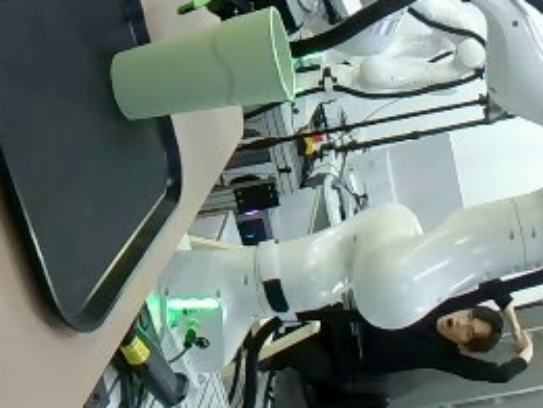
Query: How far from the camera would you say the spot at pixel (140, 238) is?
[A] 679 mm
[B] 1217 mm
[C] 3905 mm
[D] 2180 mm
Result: A
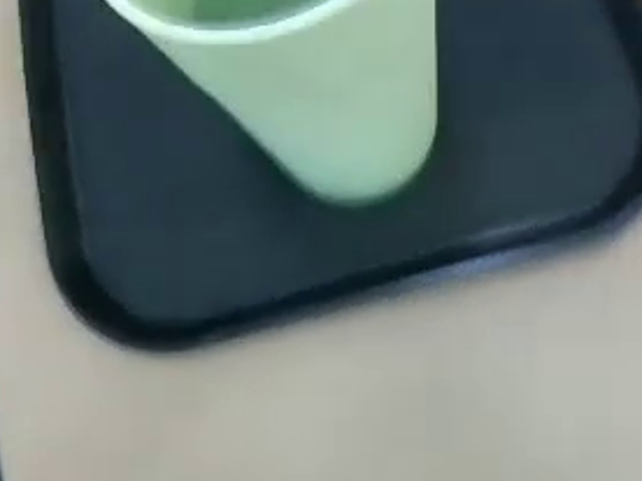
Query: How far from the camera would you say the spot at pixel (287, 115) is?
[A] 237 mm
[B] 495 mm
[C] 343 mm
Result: A
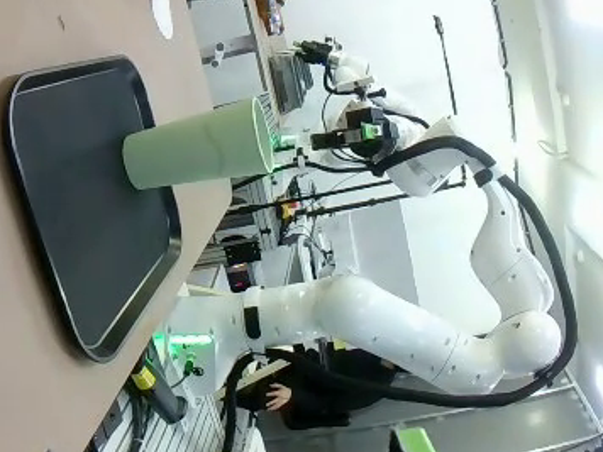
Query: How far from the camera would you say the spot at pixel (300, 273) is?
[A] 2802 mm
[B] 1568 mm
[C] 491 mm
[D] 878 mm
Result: A
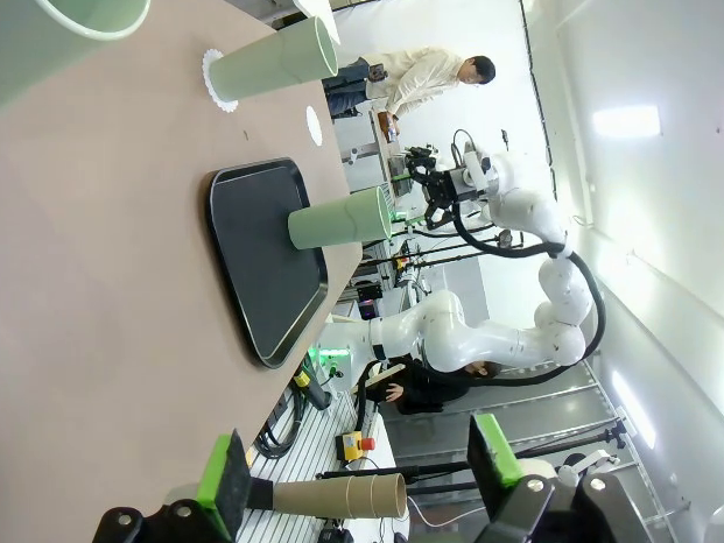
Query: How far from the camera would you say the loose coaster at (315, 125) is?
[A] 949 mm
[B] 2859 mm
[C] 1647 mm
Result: A
